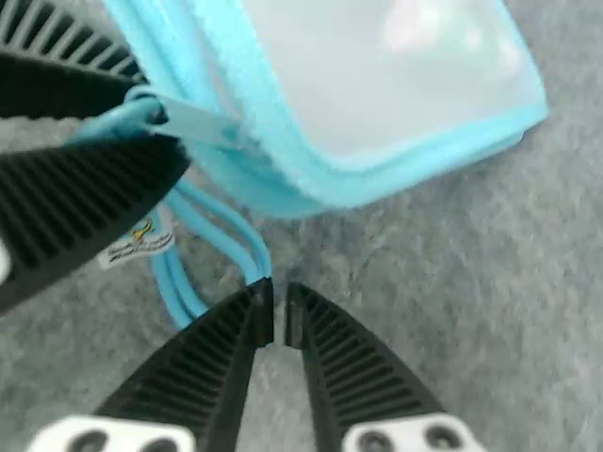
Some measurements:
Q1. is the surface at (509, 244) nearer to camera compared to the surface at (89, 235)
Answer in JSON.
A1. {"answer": false}

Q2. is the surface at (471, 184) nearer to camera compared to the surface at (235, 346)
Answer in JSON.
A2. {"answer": false}

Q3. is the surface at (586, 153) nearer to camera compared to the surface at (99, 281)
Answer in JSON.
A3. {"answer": false}

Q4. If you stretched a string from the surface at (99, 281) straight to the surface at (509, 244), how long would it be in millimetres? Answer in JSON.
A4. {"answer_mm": 197}

